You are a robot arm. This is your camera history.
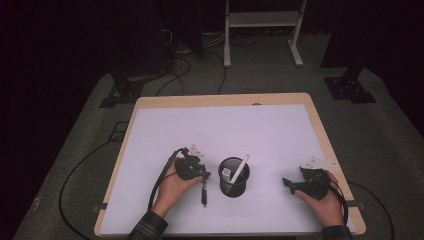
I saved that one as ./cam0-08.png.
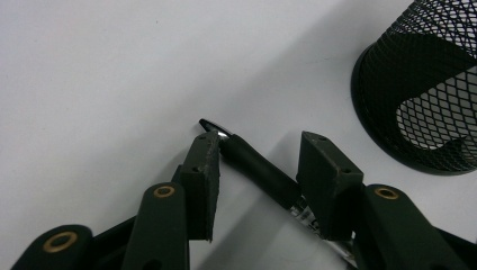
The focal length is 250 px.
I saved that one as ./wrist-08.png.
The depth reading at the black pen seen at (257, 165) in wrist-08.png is 10.4 cm.
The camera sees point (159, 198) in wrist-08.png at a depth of 6.0 cm.
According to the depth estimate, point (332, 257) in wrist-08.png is 10.4 cm from the camera.
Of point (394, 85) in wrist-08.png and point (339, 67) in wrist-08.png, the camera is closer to point (394, 85) in wrist-08.png.
